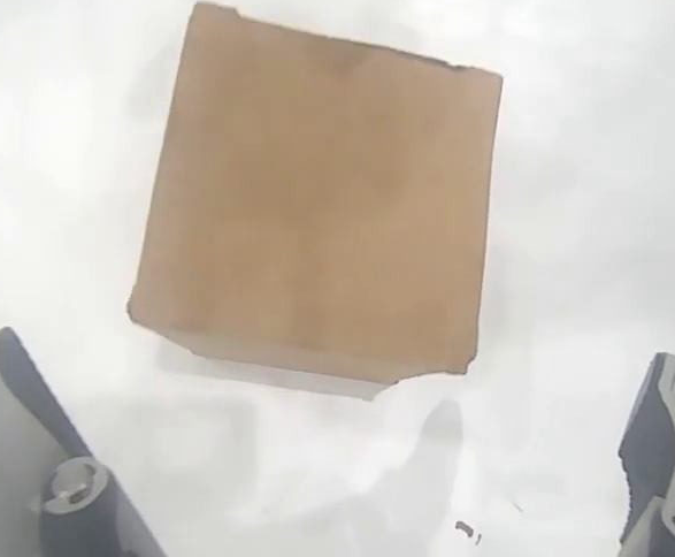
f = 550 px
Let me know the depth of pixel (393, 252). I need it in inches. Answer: 5.4 in
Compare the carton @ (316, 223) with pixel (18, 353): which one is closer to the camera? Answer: pixel (18, 353)
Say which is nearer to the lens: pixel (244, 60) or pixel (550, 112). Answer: pixel (244, 60)
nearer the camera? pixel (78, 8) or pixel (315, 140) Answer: pixel (315, 140)
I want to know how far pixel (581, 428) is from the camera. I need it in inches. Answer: 8.6 in
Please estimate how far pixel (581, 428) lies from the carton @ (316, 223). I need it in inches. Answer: 6.1 in
